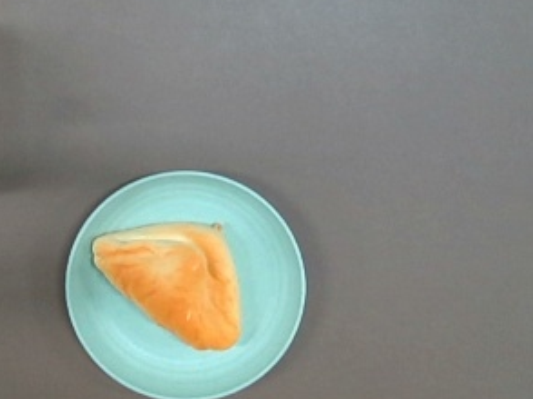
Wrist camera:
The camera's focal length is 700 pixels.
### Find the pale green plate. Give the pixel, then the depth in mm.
(272,278), 590 millimetres

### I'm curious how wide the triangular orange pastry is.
91 millimetres

